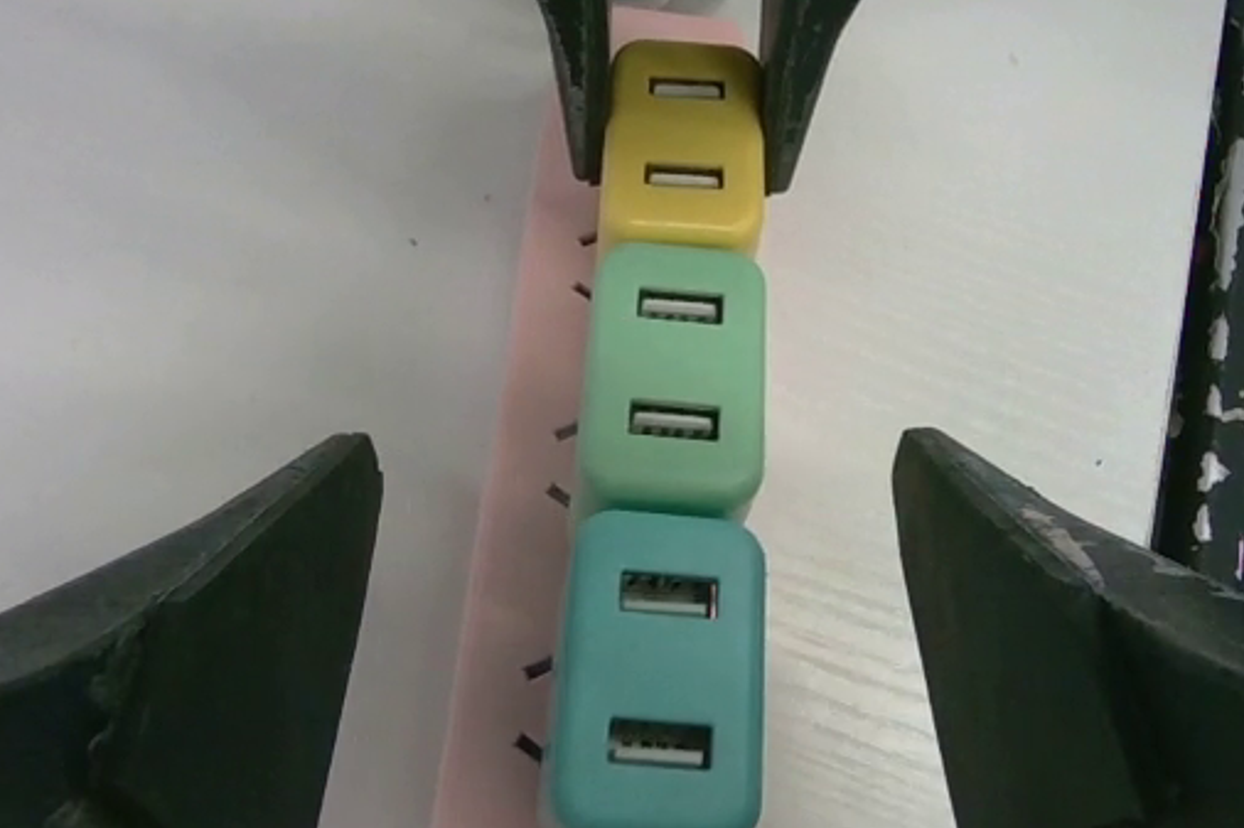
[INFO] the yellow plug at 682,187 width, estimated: 25 millimeters
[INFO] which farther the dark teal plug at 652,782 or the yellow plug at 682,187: the yellow plug
